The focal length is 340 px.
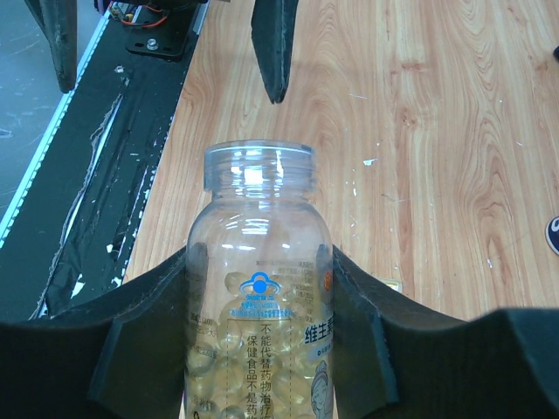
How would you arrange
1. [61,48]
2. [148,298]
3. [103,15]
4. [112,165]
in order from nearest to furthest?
[148,298]
[61,48]
[112,165]
[103,15]

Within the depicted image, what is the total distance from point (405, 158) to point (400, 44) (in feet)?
0.598

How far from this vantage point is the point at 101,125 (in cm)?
37.1

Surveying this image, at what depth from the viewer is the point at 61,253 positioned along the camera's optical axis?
0.314m

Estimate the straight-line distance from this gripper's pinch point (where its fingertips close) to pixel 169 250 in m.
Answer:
0.201

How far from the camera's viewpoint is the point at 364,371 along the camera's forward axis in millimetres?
75

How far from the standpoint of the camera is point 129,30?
43.0 cm

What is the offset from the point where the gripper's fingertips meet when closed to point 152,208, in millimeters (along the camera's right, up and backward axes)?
(-118, 19, -190)

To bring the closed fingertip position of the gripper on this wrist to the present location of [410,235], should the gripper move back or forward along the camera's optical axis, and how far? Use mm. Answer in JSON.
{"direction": "forward", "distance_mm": 197}

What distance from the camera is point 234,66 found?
42.2cm

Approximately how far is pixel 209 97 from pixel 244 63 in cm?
6.9

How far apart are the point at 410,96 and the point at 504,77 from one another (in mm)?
141

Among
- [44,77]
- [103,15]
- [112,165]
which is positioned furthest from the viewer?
[103,15]

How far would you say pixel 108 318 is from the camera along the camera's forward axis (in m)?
0.071

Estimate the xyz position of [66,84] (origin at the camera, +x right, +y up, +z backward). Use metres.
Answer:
(-0.085, 0.050, -0.137)

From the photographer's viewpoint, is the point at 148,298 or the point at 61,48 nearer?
the point at 148,298

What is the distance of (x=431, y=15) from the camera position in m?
0.486

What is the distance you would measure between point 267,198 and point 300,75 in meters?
0.362

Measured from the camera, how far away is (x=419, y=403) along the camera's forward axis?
55 mm

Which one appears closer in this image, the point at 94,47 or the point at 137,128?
the point at 137,128

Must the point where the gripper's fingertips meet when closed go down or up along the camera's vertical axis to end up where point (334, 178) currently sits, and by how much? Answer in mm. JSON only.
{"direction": "up", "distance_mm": 51}

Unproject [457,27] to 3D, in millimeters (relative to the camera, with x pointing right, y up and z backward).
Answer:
(257, 257, -479)

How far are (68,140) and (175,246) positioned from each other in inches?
6.72

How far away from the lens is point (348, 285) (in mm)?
96

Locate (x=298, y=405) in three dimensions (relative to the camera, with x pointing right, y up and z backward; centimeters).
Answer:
(0.6, -5.4, -9.2)

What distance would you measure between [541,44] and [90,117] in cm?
60.2

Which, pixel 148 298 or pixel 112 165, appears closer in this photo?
pixel 148 298
